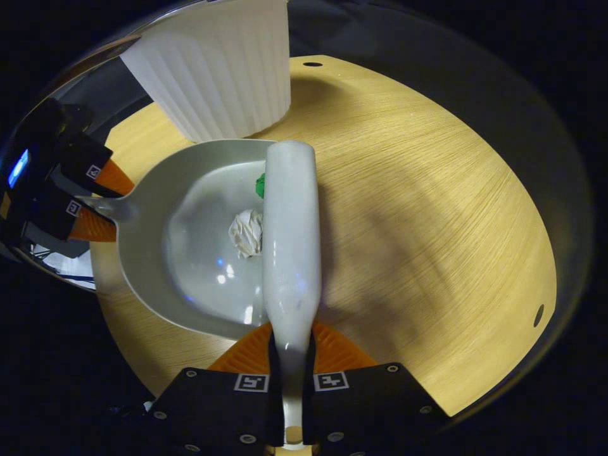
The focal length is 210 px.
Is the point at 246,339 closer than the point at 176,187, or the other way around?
the point at 246,339

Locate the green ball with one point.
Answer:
(260,185)

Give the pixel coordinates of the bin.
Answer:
[220,63]

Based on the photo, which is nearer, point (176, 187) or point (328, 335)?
point (328, 335)

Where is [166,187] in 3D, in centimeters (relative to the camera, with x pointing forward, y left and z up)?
(18.4, 15.1, 5.2)

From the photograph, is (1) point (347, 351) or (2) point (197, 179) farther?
(2) point (197, 179)

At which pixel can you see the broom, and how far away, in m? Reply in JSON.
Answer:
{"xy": [291, 234], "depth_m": 0.121}

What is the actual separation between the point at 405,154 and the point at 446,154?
0.091 meters

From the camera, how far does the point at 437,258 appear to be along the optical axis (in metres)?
0.212

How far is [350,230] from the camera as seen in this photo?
0.738 ft

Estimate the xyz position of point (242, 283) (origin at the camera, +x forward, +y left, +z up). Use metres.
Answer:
(0.190, 0.061, -0.063)

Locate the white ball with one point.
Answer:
[247, 232]

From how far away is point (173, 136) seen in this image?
0.261 m

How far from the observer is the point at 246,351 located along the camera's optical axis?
9.0cm

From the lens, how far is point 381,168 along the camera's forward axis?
0.833ft

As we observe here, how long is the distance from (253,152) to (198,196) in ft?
0.285

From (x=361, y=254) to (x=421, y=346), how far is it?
156 mm

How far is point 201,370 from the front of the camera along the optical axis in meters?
0.062

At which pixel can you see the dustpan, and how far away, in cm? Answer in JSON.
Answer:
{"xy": [187, 253], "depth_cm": 19.6}

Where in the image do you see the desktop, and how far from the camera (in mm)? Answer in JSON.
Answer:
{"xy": [417, 221], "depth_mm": 230}

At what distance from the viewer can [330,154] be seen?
0.868 ft

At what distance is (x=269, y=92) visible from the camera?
0.640 feet

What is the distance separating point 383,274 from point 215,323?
184 millimetres
